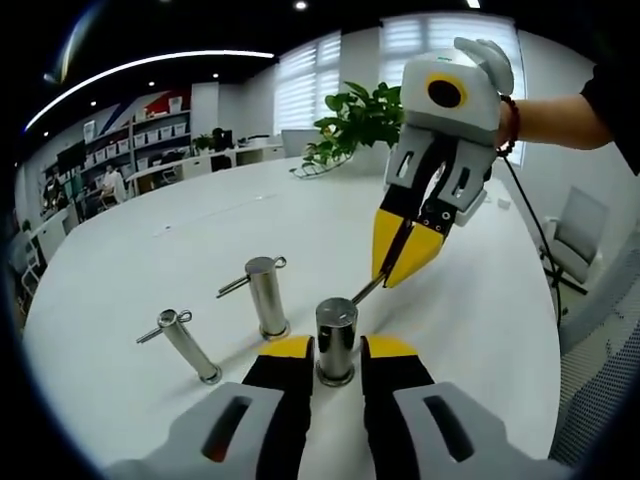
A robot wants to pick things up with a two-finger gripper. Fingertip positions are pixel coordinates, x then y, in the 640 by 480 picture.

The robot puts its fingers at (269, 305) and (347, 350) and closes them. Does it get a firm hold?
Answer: No

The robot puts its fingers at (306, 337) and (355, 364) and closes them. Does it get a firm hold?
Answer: Yes

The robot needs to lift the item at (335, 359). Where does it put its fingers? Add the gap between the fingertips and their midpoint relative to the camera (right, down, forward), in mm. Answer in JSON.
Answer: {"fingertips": [[298, 344], [370, 348]], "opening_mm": 41, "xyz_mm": [1, 58, 108]}

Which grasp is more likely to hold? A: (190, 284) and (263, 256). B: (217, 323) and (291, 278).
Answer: B

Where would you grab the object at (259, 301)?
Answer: [[239, 295], [297, 303]]

